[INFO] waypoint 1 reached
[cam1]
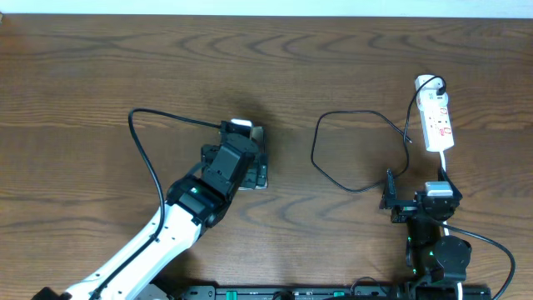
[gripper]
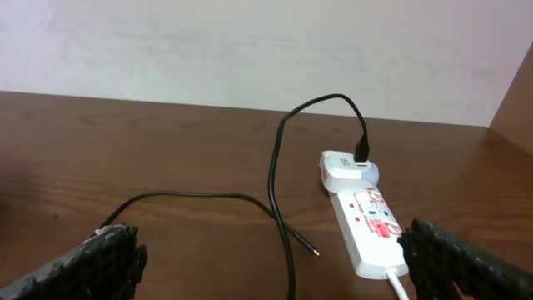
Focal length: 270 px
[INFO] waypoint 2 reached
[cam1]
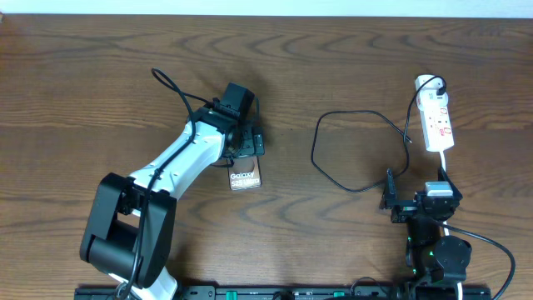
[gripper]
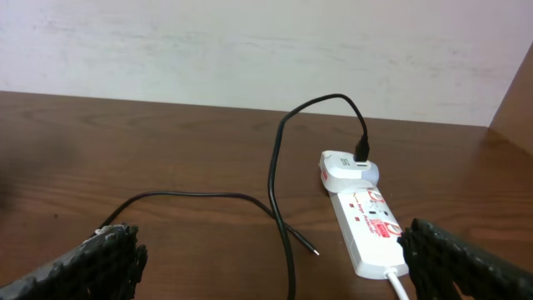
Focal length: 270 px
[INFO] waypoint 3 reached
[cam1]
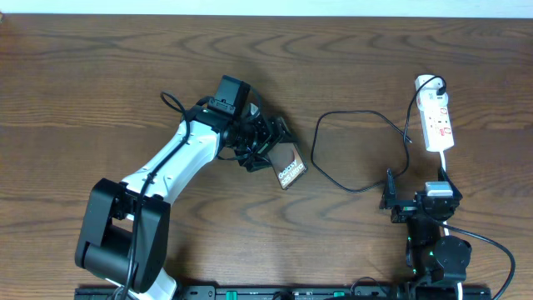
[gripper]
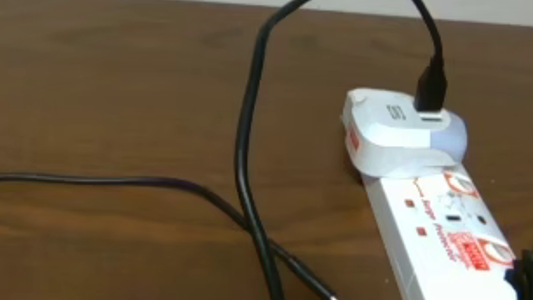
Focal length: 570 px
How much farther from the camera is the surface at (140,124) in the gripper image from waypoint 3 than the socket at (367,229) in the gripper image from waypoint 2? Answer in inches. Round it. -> 4 inches.
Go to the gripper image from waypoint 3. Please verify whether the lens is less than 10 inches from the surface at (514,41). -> Nope.
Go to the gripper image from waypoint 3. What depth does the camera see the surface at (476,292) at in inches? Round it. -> 11 inches.
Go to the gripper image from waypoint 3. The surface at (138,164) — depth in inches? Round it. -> 14 inches.
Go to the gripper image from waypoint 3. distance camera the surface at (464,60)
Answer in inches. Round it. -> 21 inches.
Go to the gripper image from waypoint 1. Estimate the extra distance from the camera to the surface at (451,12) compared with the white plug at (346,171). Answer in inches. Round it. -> 7 inches.
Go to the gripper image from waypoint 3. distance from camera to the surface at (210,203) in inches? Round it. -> 14 inches.
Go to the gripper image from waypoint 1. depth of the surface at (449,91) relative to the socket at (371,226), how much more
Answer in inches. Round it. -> 12 inches.
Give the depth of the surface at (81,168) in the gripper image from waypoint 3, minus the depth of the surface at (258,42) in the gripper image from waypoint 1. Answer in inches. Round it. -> -7 inches.
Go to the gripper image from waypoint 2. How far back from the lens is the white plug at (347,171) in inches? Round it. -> 13 inches.
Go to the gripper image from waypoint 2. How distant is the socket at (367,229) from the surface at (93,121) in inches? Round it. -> 19 inches.
